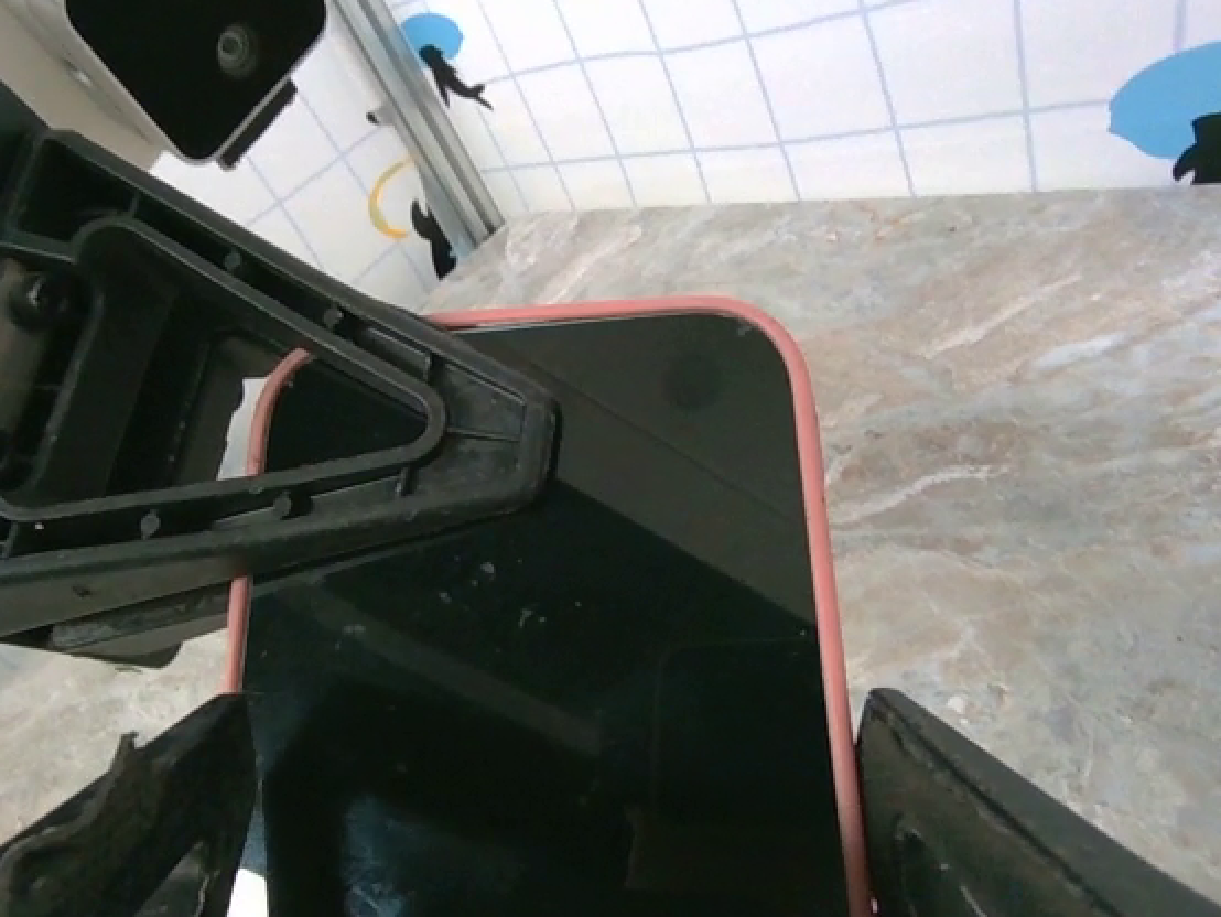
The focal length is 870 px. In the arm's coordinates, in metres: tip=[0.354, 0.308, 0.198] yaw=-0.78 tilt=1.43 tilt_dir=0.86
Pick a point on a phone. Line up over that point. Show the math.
Phone: pixel (576, 622)
Where the gripper would land: (555, 739)
Offset right in the image ~ 0.008 m
Offset up in the image ~ 0.005 m
Image right, in the arm's axes = (cos(yaw), sin(yaw)) = (cos(-0.78), sin(-0.78)) = (0.711, -0.703)
Image up, in the arm's axes = (-sin(yaw), cos(yaw)) = (0.703, 0.711)
Move = offset right * image right + offset up * image up = 0.008 * (0.711, -0.703) + 0.005 * (0.703, 0.711) = (0.009, -0.002) m
Goal = tip + move = (0.354, 0.308) + (0.009, -0.002) = (0.363, 0.306) m
Distance to move = sqrt(0.009**2 + (-0.002)**2) = 0.009 m
Already lined up (within 0.02 m)? 0.009 < 0.02, so yes
